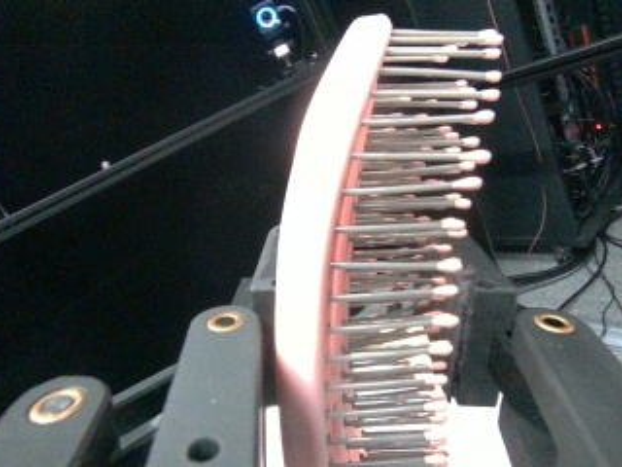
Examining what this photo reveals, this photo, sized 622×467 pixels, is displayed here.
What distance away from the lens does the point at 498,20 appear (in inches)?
44.81

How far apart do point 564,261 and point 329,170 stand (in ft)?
5.39

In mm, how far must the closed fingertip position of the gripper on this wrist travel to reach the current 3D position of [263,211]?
1185

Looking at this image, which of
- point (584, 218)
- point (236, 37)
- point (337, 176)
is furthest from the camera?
point (584, 218)

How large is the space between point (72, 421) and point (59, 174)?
108.6 centimetres

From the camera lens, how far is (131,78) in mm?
1049

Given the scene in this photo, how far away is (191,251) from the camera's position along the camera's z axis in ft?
3.84

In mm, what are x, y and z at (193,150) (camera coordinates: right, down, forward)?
(-313, -220, 1133)

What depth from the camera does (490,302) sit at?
76mm

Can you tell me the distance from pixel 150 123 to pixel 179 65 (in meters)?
0.18

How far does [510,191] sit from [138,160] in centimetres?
119.2

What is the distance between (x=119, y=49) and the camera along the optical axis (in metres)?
1.03

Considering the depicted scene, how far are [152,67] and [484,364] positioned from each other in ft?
3.86

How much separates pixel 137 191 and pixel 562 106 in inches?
59.38

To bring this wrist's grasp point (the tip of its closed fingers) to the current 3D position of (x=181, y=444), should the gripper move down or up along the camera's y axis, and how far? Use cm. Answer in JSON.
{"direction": "down", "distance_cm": 1.8}

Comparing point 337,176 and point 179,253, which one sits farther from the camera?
point 179,253

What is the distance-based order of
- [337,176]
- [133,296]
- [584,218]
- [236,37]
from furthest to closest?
[584,218], [236,37], [133,296], [337,176]

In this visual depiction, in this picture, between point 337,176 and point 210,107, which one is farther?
point 210,107

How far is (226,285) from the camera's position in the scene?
124.3 centimetres

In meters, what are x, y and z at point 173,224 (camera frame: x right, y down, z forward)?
(-0.363, -0.024, 1.131)

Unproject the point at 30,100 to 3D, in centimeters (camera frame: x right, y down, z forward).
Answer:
(-61.8, -29.3, 93.8)

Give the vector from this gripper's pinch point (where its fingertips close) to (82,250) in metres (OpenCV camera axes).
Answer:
(-0.549, 0.032, 0.893)

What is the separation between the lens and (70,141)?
38.84 inches

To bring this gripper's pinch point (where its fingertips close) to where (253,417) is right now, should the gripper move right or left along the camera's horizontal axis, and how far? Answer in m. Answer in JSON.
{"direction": "left", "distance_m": 0.019}

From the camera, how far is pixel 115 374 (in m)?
1.09

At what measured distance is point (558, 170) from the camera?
132.6 centimetres
